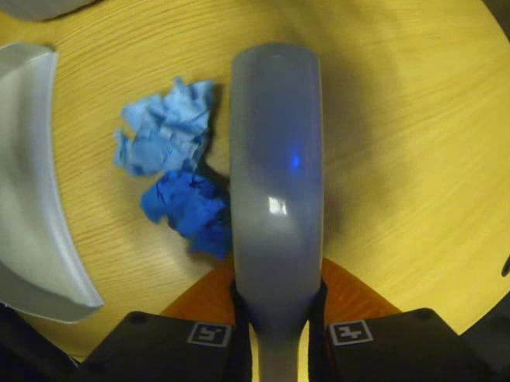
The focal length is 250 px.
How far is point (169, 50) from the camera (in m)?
0.126
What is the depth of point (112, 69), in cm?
12.0
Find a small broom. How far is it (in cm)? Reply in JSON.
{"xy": [277, 167], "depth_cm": 8.5}
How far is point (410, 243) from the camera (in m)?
0.166
